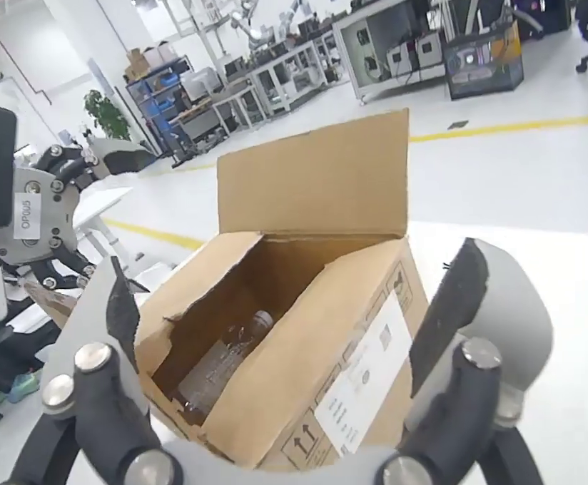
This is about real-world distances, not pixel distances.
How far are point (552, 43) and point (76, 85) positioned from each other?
7.828 m

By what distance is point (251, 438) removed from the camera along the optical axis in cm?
22.1

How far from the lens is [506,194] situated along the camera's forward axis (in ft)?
5.151

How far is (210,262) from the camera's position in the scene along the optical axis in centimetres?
45.7

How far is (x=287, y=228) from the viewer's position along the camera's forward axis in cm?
42.9

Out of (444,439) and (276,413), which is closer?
(444,439)

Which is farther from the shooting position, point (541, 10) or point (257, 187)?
point (541, 10)

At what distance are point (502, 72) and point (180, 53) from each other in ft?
18.781

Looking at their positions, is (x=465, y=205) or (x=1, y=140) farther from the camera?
(x=465, y=205)

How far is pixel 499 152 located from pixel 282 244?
1.893m

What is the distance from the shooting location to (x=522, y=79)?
2570 mm

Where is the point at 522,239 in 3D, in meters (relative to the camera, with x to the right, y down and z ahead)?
(0.314, -0.003, 0.473)

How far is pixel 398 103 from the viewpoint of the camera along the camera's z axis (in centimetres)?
331.8

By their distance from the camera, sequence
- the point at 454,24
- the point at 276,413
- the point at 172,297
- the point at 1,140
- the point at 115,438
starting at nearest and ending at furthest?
the point at 115,438, the point at 1,140, the point at 276,413, the point at 172,297, the point at 454,24

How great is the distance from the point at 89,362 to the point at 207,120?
6090 mm

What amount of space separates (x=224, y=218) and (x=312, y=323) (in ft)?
0.967

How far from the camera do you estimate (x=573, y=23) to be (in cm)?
318.8

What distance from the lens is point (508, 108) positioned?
2275 millimetres

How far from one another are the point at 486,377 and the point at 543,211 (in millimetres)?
1636

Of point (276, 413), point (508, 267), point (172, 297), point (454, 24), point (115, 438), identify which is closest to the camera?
point (115, 438)

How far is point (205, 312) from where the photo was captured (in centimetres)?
44.9

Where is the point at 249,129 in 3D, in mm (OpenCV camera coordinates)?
(-755, -1724, 5326)

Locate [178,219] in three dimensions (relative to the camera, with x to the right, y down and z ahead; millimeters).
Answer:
(-1149, -202, 3254)
